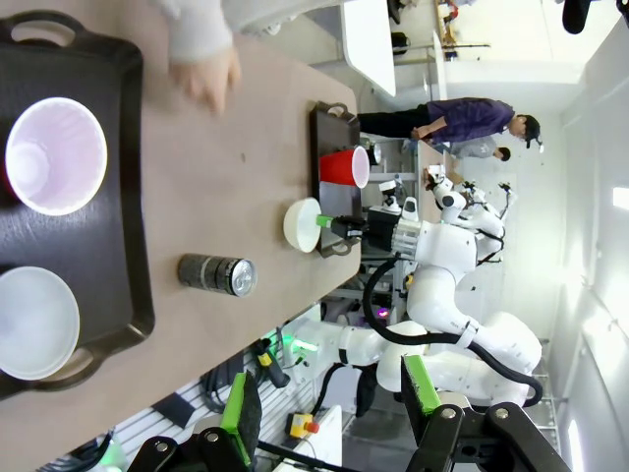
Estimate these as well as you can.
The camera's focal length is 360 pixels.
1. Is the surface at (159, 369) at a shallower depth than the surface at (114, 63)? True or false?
false
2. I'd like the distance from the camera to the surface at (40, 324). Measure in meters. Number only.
0.317
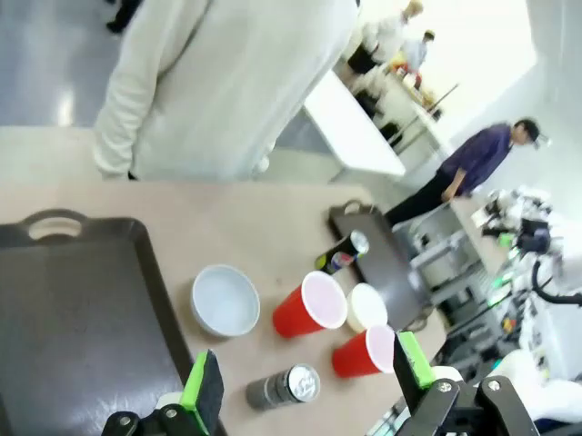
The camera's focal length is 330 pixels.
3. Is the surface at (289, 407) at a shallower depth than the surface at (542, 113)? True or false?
true
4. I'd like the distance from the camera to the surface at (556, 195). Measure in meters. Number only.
3.473
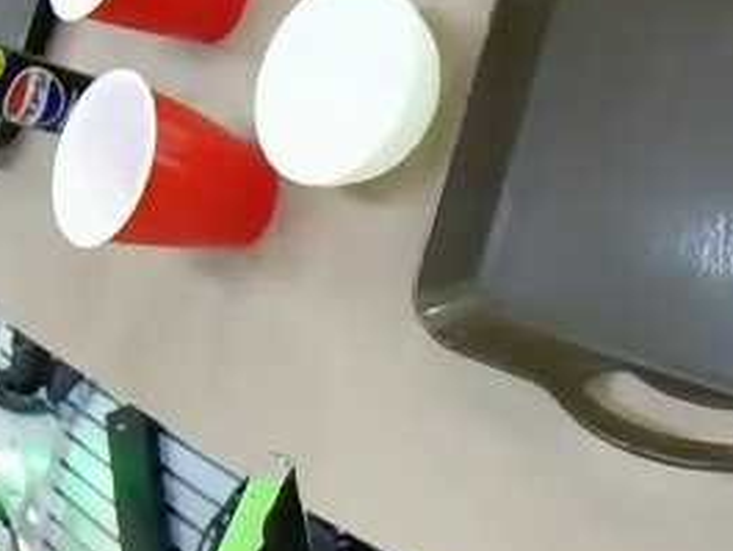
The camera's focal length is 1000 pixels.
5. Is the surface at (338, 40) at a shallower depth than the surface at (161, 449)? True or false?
true
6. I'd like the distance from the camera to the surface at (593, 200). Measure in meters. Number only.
0.454
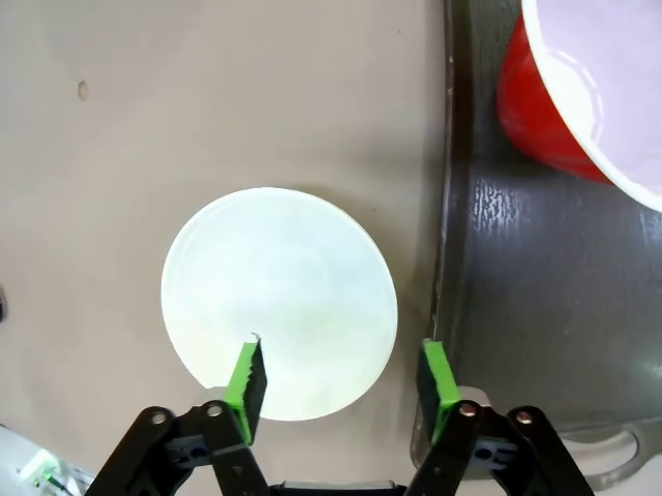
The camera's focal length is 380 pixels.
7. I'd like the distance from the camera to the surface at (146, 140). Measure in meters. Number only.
0.209
